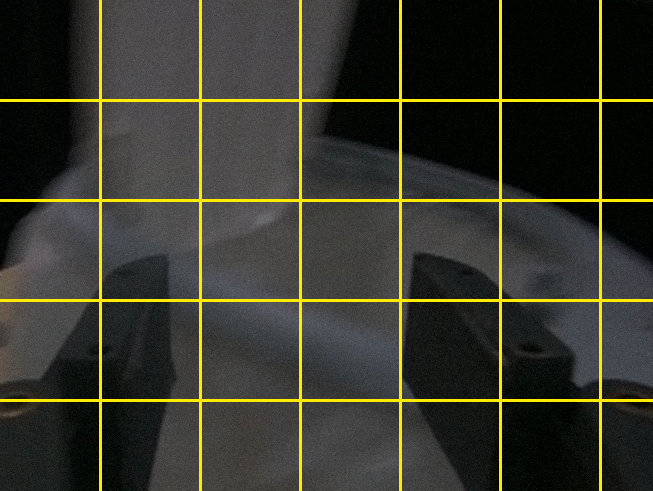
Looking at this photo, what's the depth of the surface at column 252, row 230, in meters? Approximately 0.286 meters.
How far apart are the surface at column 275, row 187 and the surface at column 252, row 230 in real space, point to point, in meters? Somewhere around 0.024 meters.
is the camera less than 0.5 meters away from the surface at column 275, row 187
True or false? True
